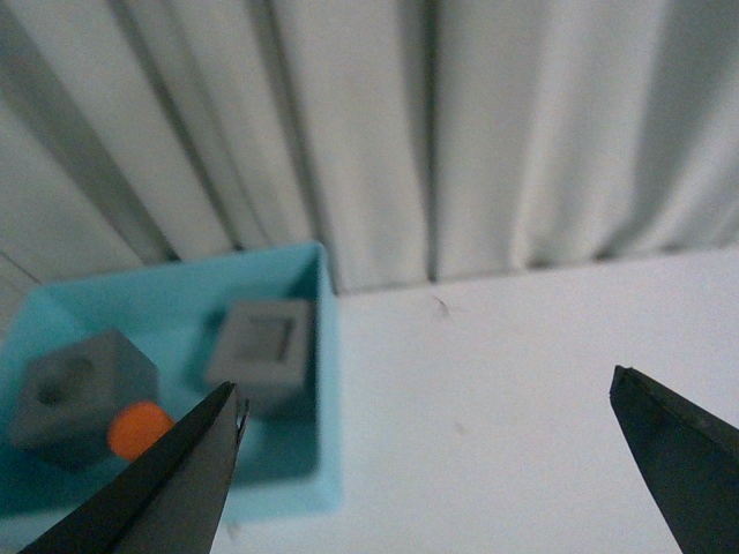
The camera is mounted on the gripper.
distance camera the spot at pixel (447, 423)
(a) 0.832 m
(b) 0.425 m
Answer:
(b) 0.425 m
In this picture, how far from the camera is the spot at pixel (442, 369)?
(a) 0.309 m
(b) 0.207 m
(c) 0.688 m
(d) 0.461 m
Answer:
(d) 0.461 m
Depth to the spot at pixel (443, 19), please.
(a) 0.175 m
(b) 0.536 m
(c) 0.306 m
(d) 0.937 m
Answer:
(c) 0.306 m
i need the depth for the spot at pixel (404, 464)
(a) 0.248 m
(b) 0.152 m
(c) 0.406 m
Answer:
(c) 0.406 m
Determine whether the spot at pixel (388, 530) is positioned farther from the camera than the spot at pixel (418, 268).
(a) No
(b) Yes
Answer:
(a) No
